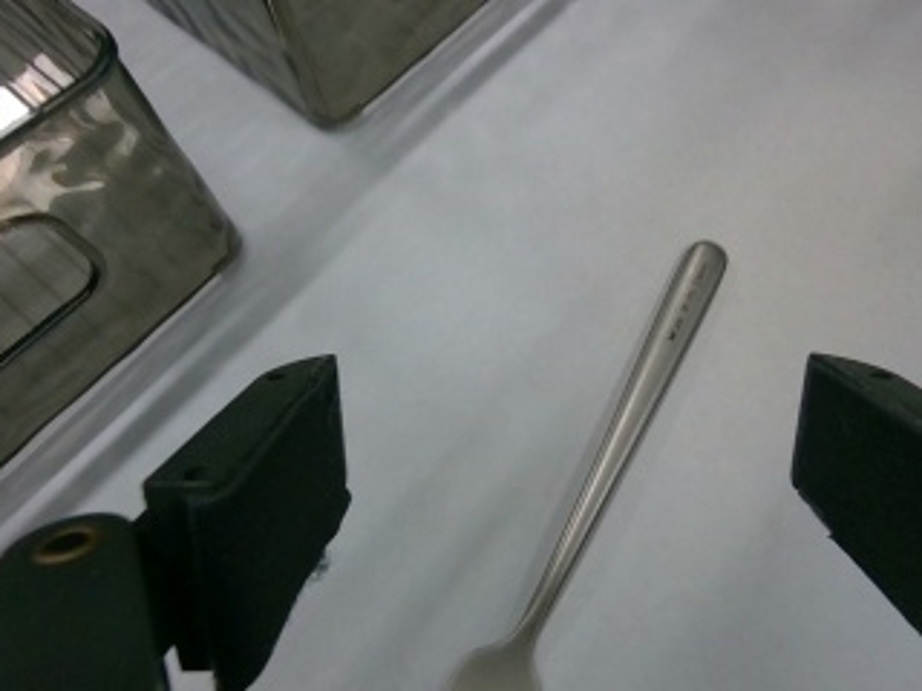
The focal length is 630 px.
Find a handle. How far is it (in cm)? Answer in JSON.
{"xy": [701, 266], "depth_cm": 19.6}
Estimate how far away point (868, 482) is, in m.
0.083
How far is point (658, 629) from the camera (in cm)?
16.0
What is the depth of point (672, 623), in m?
0.161
